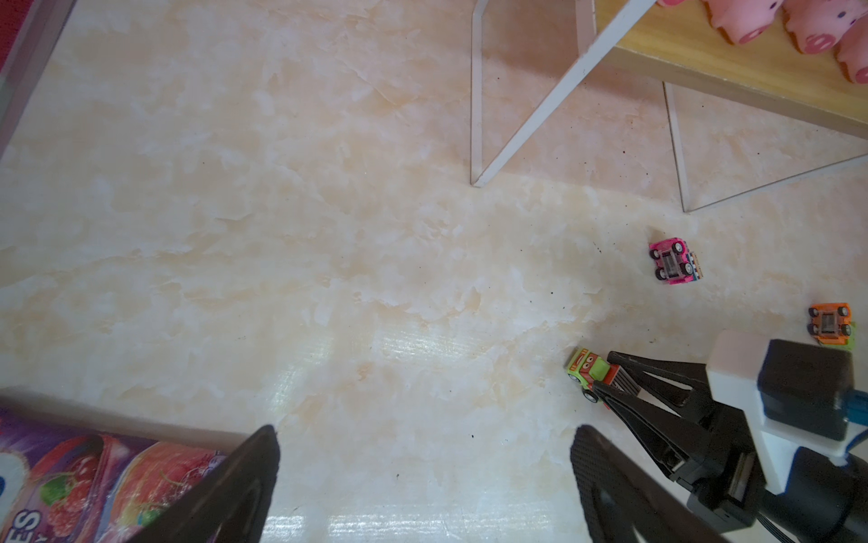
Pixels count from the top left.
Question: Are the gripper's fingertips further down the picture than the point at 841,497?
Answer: No.

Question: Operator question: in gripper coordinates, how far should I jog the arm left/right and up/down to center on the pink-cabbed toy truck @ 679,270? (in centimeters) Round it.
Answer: It's 27 cm right and 6 cm down.

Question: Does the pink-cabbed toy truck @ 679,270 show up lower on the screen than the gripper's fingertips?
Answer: No.

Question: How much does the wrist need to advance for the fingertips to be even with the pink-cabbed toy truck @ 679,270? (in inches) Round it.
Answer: Around 9 in forward.

